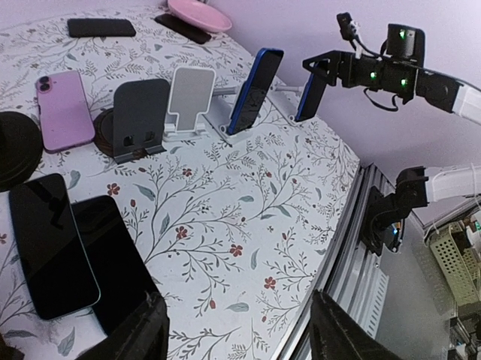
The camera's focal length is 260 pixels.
<question>am i left of the blue-edged phone at 254,90
Write 1 for yes and 0 for no.</question>
<answer>1</answer>
<question>What is the lateral distance, with direction, from the gripper tips to the white phone stand at 192,82? No need to be exact. Reply in plain English.</question>
<answer>To be in line with the white phone stand at 192,82, the fingertips should slide 61mm left.</answer>
<question>Along the tool's pointing axis, how far past the tip is the white phone stand at 192,82? No need to be exact. Reply in plain English.</question>
<answer>The forward distance from the fingertips along the tool axis to the white phone stand at 192,82 is 282mm.</answer>
<question>In the gripper's frame of reference, is the white phone stand at 192,82 up or down from the jaws' axis, and how much? No need to be exact. Reply in plain English.</question>
<answer>The end-effector-frame vertical offset from the gripper line to the white phone stand at 192,82 comes out to 62mm up.</answer>
